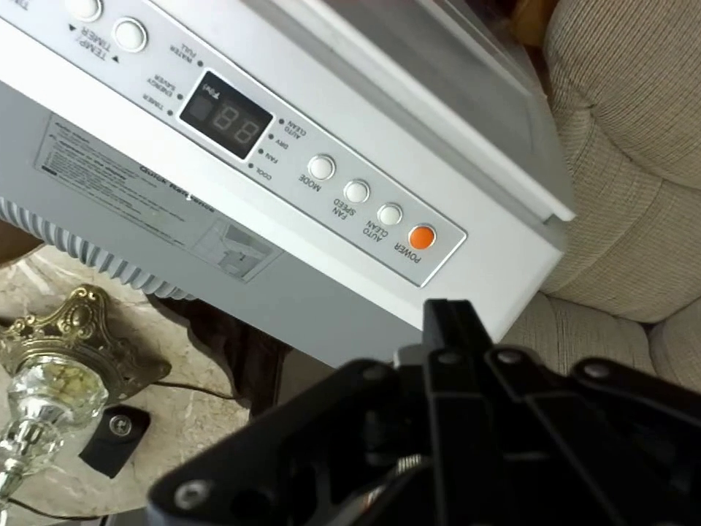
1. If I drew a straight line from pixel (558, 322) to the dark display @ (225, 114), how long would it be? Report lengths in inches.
I get 28.7 inches.
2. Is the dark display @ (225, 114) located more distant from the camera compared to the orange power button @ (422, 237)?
no
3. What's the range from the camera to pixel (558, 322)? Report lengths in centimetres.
Estimated at 86.8 centimetres.
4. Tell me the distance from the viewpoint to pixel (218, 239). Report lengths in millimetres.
Pixel (218, 239) sits about 368 millimetres away.
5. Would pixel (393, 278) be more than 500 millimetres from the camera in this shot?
no
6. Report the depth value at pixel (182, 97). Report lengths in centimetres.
Roughly 28.3 centimetres.
